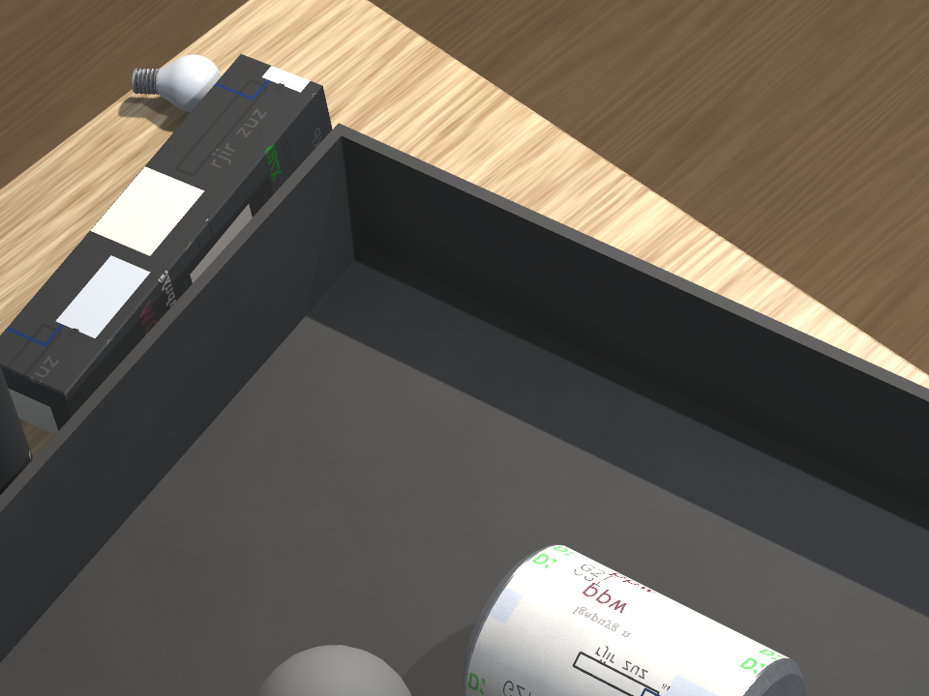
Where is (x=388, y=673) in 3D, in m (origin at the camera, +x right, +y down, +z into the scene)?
(-0.028, 0.122, 1.305)

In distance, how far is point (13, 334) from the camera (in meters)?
1.45

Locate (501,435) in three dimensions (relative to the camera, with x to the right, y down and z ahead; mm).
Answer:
(15, 36, 1432)

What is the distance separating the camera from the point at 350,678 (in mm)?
1292

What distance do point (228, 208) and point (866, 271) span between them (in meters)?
0.88

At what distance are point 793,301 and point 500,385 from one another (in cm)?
12.8

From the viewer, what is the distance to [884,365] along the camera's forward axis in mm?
1435

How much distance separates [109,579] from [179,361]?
0.304 feet

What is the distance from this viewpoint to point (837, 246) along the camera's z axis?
2.31m

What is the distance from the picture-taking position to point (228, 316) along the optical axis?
1432mm

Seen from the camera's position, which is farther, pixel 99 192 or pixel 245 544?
pixel 99 192

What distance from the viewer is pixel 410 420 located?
1.44m

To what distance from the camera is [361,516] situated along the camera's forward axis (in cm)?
141.5

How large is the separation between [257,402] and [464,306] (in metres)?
0.10

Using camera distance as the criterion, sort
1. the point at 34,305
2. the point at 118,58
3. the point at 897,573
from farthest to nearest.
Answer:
1. the point at 118,58
2. the point at 34,305
3. the point at 897,573

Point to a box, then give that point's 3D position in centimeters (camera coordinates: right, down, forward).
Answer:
[160, 237], at (-12.9, -4.7, 147.8)

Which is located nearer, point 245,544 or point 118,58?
point 245,544

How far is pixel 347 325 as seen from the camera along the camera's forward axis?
1.48 m
